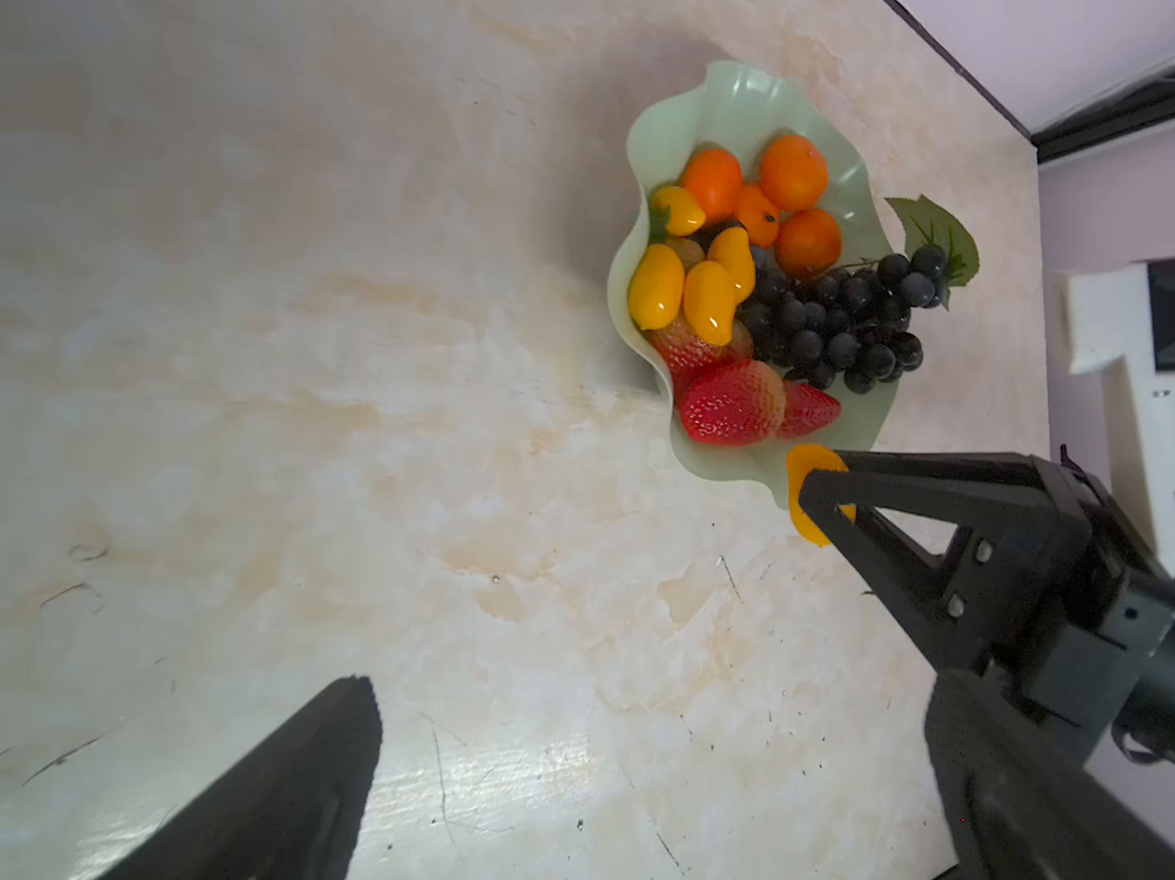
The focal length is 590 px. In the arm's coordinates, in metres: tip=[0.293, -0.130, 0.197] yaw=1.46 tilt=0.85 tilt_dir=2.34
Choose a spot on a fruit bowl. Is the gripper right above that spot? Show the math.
Fruit bowl: pixel (745, 93)
Where the gripper would land: (375, 571)
Error right in the image ≈ 0.165 m
Error up in the image ≈ 0.235 m
Image right, in the arm's axes = (cos(yaw), sin(yaw)) = (cos(1.46), sin(1.46)) = (0.111, 0.994)
Image up, in the arm's axes = (-sin(yaw), cos(yaw)) = (-0.994, 0.111)
Move = error right × image right + error up × image up = 0.165 × (0.111, 0.994) + 0.235 × (-0.994, 0.111) = (-0.215, 0.190) m
New position = tip + move = (0.293, -0.130) + (-0.215, 0.190) = (0.078, 0.060) m
Distance to move = √((-0.215)² + 0.190²) = 0.287 m
Lined up (within 0.02 m)? 0.287 ≥ 0.02, so no
